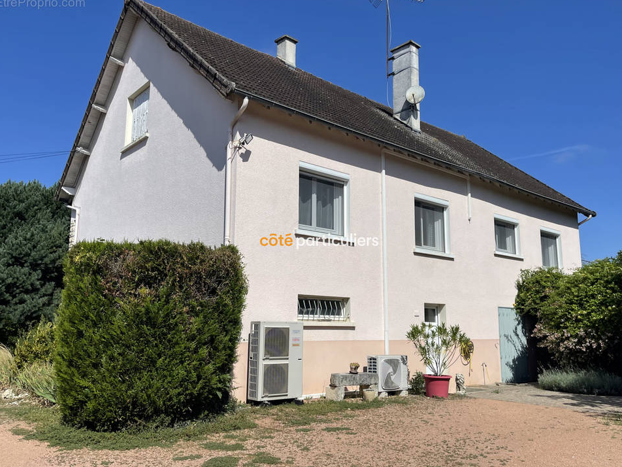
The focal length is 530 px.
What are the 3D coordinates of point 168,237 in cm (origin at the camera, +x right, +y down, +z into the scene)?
(-299, 9, 1105)

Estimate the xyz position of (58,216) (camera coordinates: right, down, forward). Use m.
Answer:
(-8.65, -0.59, 18.15)

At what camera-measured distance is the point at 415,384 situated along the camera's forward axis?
11082 millimetres

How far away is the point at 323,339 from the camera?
33.3 feet

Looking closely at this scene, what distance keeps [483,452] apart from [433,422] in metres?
1.83

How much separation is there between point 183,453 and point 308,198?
19.2 ft

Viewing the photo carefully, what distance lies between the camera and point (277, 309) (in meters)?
9.52

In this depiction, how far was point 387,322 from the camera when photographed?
447 inches

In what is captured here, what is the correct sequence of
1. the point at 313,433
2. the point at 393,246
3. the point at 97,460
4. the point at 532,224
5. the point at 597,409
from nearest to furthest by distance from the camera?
the point at 97,460, the point at 313,433, the point at 597,409, the point at 393,246, the point at 532,224

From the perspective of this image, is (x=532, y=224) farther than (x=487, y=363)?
Yes

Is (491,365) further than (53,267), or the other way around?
(53,267)

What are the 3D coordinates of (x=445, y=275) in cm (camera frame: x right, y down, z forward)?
(334, 103, 1300)

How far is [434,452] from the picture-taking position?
625 centimetres

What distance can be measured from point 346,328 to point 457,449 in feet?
14.3

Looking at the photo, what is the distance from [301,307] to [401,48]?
10.2 m

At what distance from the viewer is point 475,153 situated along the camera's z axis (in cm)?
1783

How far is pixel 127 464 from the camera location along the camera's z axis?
5.58 meters

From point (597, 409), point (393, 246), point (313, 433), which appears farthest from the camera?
point (393, 246)

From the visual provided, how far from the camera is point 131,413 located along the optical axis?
6872 mm

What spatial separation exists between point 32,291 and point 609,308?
15951mm

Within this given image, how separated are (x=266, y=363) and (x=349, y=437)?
2.29 m

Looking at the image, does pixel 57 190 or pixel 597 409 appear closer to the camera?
pixel 597 409

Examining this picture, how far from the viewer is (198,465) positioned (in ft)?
18.2
